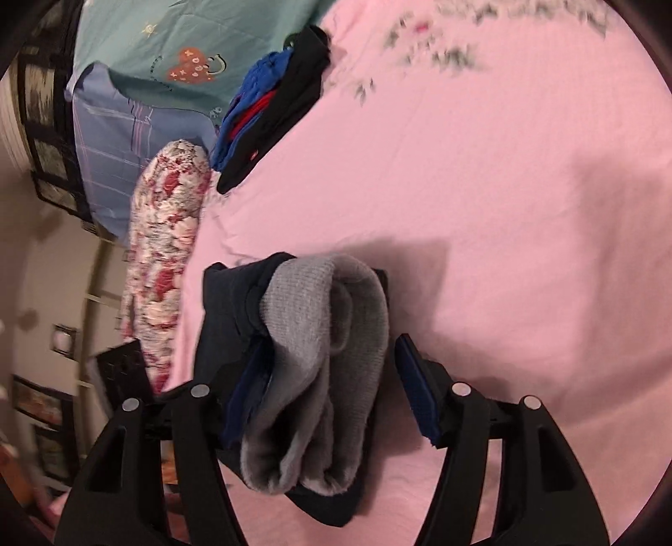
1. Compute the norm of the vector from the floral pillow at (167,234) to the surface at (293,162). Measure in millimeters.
around 482 millimeters
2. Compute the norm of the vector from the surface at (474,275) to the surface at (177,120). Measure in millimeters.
around 818 millimeters
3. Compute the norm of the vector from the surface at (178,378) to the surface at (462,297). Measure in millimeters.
around 542 millimeters
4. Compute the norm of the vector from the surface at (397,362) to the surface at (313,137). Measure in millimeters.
around 253 millimeters
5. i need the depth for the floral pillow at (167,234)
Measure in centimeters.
around 57 centimeters
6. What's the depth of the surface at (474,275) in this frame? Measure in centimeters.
around 11 centimeters
